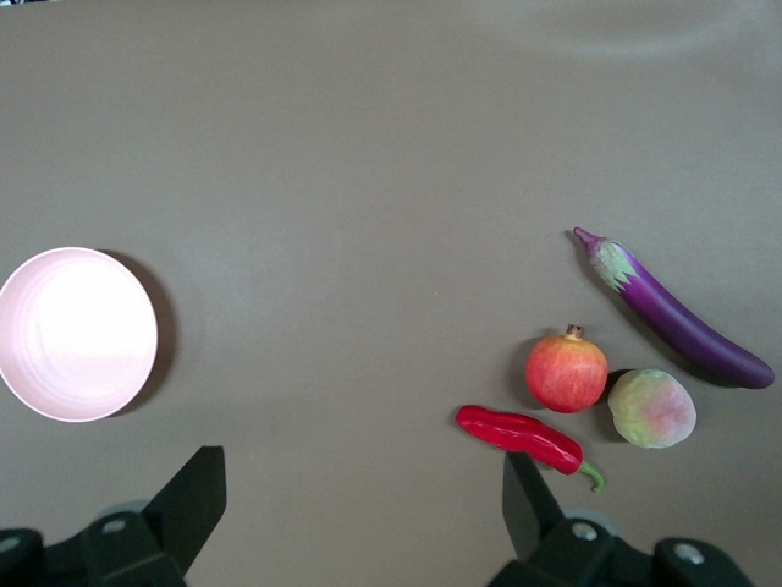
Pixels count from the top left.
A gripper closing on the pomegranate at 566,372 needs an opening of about 76 millimetres.
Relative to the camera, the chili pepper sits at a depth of 489 millimetres.
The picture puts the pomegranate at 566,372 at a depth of 448 millimetres.
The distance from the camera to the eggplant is 465 millimetres.
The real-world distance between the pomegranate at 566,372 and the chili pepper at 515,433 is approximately 90 millimetres.
